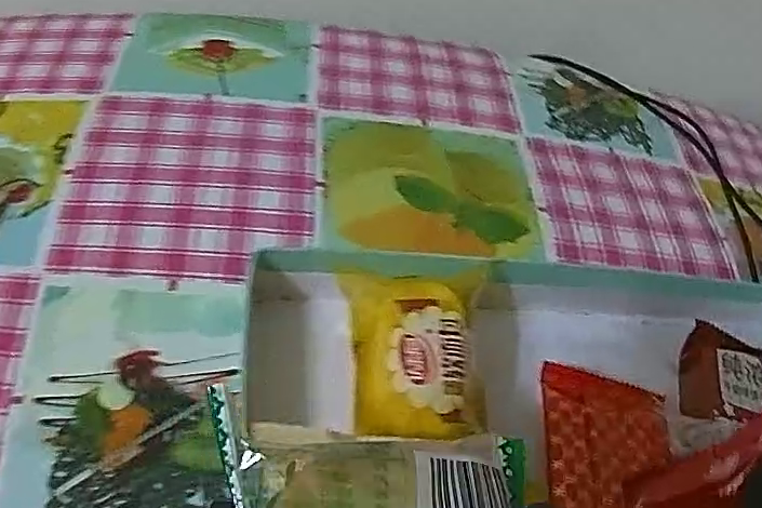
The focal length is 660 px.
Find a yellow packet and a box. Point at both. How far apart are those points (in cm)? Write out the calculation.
Yellow packet: at (408, 325), depth ≈ 23.2 cm
Box: at (624, 325), depth ≈ 30.9 cm
Difference across the image ≈ 11.0 cm
Depth difference = 30.9 − 23.2 = 7.7 cm
Total distance = √(difference across the image² + depth difference²) = √(11.0² + 7.7²) = 13.4 cm
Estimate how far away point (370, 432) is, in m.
0.22
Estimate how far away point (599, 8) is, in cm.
40.1
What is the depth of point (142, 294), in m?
0.27
